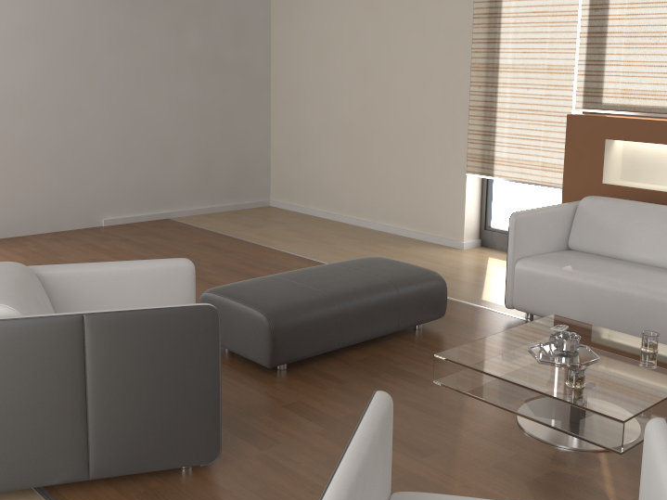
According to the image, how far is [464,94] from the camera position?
21.9 feet

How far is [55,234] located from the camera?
24.0 ft

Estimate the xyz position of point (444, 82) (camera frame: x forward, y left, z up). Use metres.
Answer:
(6.82, -0.94, 1.41)

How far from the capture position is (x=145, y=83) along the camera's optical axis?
7.69 m

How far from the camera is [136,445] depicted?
3016 millimetres

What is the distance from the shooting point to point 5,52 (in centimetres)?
683

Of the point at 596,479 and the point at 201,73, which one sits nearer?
the point at 596,479

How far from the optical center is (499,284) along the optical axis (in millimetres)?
5825

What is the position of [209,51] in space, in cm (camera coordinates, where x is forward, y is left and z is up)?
(806, 122, 195)

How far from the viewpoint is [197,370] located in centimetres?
302

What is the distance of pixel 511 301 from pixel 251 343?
1745 mm

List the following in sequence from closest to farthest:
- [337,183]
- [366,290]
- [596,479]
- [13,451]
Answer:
[13,451] < [596,479] < [366,290] < [337,183]

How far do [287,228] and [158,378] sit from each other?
15.6 ft

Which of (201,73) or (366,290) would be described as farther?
(201,73)

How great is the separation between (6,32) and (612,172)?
494 centimetres

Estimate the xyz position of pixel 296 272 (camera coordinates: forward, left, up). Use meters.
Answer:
(4.71, 0.21, -0.12)

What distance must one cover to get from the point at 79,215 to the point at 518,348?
16.5 ft

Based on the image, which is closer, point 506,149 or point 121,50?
point 506,149

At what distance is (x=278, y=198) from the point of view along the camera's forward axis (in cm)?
878

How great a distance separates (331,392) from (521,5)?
3.66 m

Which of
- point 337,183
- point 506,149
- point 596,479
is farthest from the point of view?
point 337,183

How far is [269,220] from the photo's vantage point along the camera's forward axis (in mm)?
8073

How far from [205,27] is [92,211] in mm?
2079
